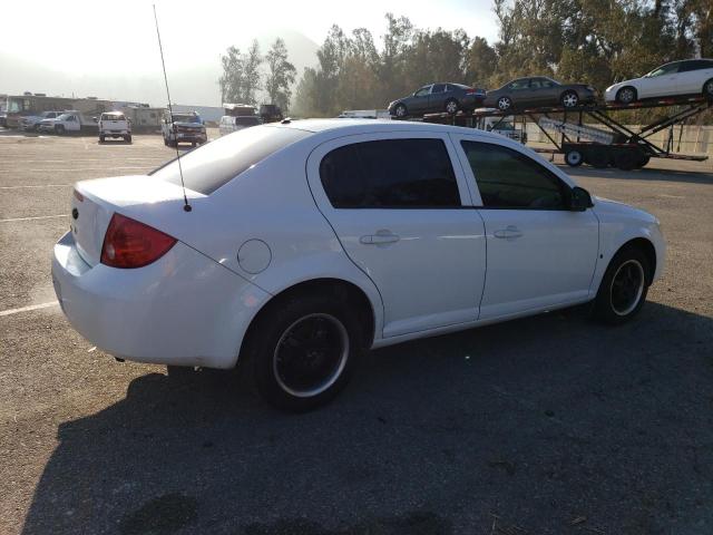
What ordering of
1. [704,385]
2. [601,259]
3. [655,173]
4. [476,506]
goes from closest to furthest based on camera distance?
[476,506]
[704,385]
[601,259]
[655,173]

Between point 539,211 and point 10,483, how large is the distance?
352cm

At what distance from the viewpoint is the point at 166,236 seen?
285 cm

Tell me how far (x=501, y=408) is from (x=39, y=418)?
2601mm

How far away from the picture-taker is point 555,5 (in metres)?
59.0

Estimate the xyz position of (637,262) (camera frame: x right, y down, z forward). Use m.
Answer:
(2.37, -0.04, 4.97)

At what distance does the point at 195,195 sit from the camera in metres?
3.09

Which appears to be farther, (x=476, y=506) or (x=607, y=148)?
(x=607, y=148)

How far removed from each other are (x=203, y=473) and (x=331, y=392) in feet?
2.98

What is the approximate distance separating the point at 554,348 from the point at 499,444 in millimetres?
1543

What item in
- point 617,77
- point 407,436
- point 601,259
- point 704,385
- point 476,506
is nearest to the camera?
point 476,506

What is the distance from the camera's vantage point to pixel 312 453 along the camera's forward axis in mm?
2982

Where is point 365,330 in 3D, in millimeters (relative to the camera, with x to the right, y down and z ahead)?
(57, 377, 3535)

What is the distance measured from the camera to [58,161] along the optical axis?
20.2 meters

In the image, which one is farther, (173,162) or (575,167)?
(575,167)

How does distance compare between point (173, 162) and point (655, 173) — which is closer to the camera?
point (173, 162)

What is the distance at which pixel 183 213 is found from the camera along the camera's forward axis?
293 cm

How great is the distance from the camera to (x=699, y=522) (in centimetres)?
254

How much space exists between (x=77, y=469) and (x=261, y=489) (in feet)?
2.92

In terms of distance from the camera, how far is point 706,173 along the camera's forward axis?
22625 millimetres

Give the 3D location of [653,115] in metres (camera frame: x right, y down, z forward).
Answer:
(20.58, -10.54, 40.88)

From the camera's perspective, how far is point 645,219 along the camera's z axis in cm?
494

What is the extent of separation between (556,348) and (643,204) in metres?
9.82
